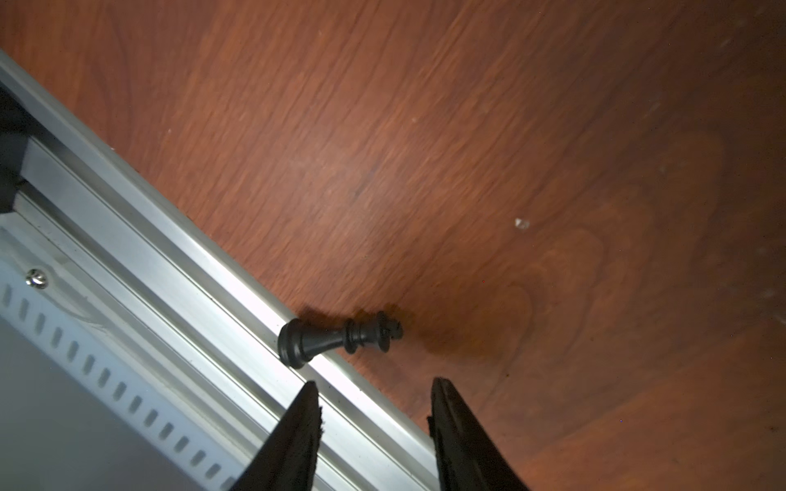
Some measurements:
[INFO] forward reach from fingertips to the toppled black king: 2.0 centimetres.
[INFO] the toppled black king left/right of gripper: Left.
